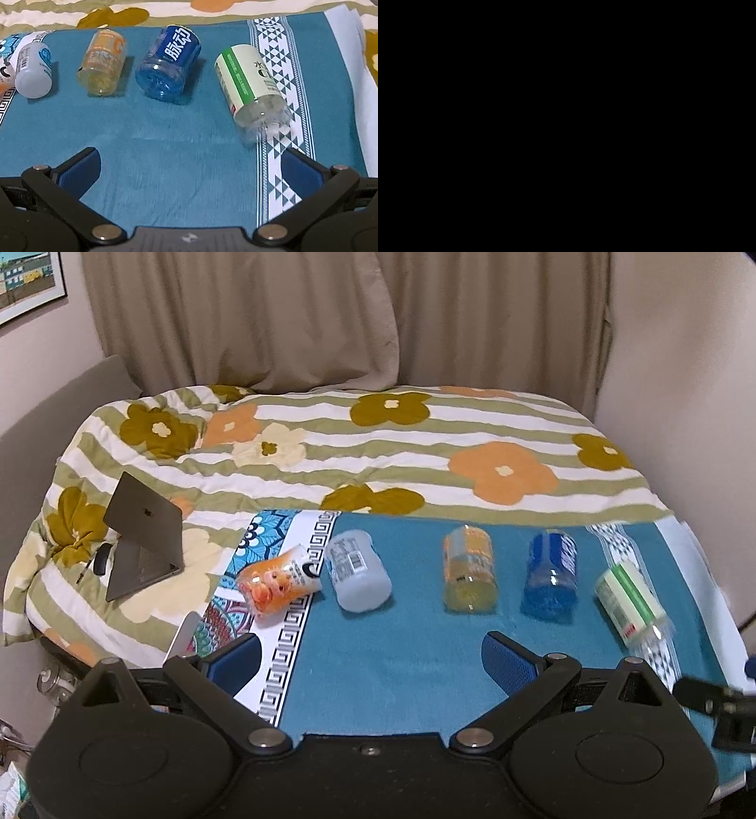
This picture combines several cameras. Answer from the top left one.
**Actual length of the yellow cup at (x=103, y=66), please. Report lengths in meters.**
Looks like 0.097 m.

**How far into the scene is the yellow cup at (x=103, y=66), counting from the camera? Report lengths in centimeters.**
That's 35.8 cm.

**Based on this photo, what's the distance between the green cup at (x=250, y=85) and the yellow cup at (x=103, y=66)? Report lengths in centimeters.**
Somewhere around 18.9 cm.

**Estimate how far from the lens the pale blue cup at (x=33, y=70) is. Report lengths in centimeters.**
37.0 cm.

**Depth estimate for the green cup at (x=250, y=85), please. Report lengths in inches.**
That's 11.8 in.

